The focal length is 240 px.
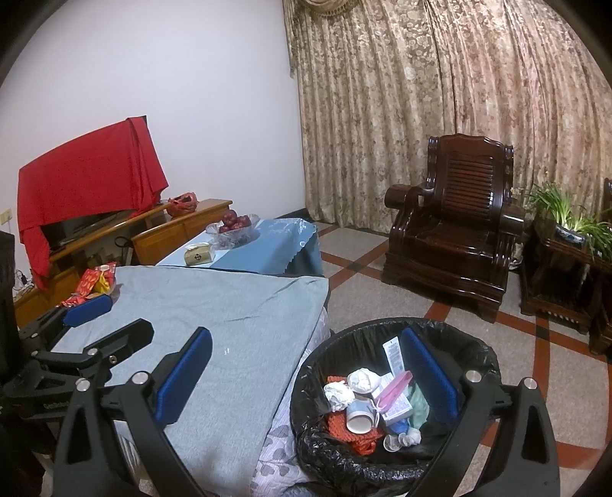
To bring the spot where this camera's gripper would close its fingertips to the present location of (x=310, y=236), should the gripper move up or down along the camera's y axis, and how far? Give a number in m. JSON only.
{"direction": "up", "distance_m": 0.165}

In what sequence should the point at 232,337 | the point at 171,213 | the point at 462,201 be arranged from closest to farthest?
the point at 232,337 → the point at 462,201 → the point at 171,213

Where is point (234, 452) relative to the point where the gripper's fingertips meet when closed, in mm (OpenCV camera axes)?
(-107, 246, 118)

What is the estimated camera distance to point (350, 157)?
2.215m

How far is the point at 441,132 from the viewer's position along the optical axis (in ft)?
4.738

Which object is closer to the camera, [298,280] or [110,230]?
[298,280]

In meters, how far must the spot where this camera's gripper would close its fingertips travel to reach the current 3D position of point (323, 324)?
0.421

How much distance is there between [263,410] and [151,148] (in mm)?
1694

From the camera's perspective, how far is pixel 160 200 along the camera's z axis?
1565 millimetres

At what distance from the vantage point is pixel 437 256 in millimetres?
1151

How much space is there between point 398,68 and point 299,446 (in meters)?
2.439

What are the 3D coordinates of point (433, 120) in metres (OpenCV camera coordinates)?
(1.030, -1.137, 1.442)

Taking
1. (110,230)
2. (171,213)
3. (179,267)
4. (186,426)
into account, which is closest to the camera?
(186,426)

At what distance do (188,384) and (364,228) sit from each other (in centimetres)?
248.5

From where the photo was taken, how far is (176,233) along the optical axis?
145.8 centimetres

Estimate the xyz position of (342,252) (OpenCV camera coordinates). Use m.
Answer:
(0.305, -0.073, 1.997)

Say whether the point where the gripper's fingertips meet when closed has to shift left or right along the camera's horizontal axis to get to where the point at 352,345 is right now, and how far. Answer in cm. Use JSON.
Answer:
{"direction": "right", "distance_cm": 8.9}

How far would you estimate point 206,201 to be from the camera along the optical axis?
74.07 inches

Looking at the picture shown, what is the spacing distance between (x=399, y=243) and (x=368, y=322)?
988 millimetres

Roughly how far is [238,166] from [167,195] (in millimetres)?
752

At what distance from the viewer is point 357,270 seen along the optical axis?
169.3 centimetres

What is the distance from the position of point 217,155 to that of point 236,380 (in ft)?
6.672

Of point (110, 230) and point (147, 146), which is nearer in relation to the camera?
point (110, 230)

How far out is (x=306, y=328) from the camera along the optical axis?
0.481 metres

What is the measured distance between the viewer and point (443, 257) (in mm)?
1126

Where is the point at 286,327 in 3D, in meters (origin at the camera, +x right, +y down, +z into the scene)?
(-0.043, 0.147, 0.506)
